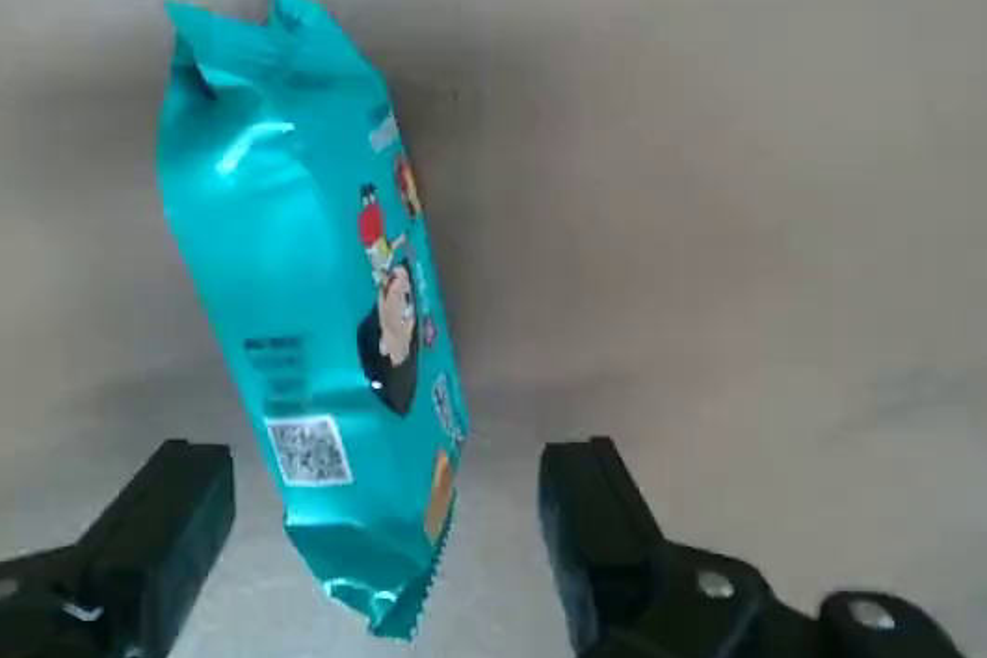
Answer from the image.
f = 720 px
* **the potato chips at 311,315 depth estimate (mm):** 126
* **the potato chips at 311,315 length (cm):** 12.2
